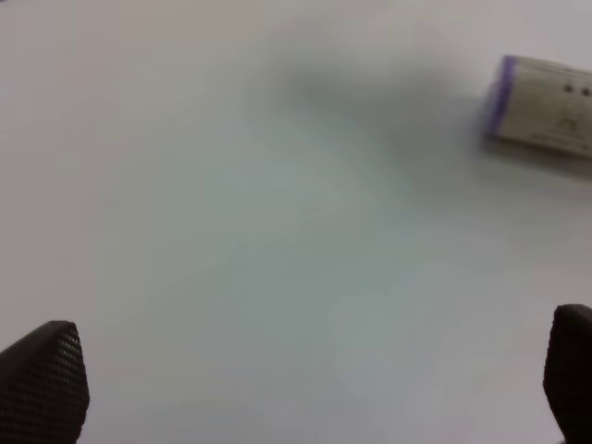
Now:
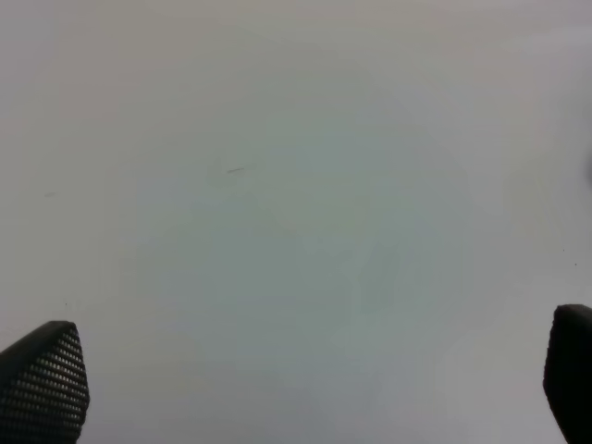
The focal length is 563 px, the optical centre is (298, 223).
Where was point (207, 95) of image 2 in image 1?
[65, 132]
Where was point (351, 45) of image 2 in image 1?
[204, 55]
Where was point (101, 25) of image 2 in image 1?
out of view
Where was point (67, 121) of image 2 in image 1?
out of view
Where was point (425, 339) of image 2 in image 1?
[332, 323]
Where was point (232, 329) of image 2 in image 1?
[141, 364]
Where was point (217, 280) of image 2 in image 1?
[115, 318]
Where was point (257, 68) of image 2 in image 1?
[112, 95]
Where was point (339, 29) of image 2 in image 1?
[188, 41]
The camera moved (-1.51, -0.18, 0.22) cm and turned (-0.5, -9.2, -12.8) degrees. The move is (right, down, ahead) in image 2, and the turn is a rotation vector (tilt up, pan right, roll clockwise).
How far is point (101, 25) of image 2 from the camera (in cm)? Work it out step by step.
Same point in image 1: out of view, so can't triangulate
Depth ~ 54.5 cm
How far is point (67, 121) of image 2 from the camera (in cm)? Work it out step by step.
Same point in image 1: out of view, so can't triangulate
Depth ~ 47.8 cm
